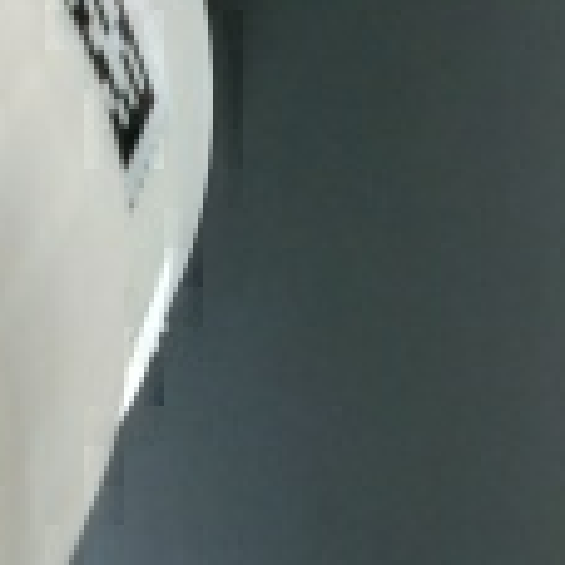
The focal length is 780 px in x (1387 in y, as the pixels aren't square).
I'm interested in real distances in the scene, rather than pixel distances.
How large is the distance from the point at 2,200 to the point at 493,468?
0.142 meters

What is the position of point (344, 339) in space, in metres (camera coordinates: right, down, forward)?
(0.016, 0.008, 0.196)

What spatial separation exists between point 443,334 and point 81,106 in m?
0.107

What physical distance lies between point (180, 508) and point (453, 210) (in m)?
0.081

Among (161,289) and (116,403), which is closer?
(116,403)

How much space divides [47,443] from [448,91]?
0.370 ft

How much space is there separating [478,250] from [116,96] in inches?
3.90

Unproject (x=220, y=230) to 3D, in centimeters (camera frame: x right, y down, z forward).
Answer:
(-1.5, -0.7, 19.0)

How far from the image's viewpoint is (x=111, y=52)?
131 millimetres

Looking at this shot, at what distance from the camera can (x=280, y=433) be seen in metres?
0.200

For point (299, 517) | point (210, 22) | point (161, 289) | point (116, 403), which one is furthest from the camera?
point (299, 517)

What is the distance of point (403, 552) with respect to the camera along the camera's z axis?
20.8 cm

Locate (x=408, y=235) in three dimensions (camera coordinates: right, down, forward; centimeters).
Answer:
(3.1, -0.7, 19.1)

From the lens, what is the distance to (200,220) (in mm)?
188

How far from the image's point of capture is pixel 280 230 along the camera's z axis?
190 mm

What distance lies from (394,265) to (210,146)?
0.157 ft

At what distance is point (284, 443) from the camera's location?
0.201 metres

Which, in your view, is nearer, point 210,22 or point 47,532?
point 47,532

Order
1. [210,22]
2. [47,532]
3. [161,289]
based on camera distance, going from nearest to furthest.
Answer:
1. [47,532]
2. [161,289]
3. [210,22]

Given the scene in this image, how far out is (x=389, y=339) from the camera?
0.196 m

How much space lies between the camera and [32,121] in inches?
4.20

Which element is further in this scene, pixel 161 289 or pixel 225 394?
pixel 225 394

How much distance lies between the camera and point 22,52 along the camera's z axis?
0.355 feet
